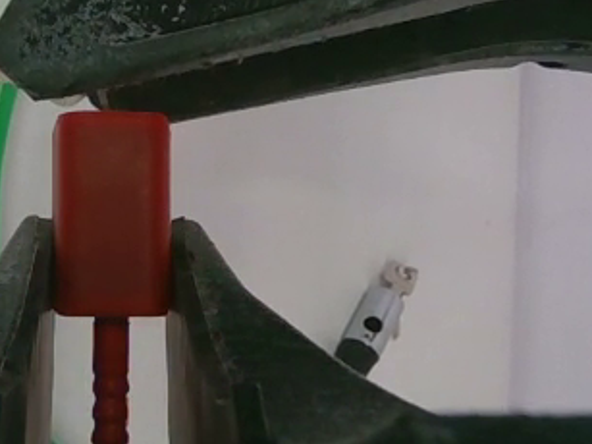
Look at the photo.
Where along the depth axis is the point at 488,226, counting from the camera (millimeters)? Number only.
634
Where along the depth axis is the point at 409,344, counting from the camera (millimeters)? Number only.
548
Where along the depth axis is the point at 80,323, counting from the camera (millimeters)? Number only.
324
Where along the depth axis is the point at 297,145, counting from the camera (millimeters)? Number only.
439
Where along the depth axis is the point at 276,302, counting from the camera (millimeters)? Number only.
432
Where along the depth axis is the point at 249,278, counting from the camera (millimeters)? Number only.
413
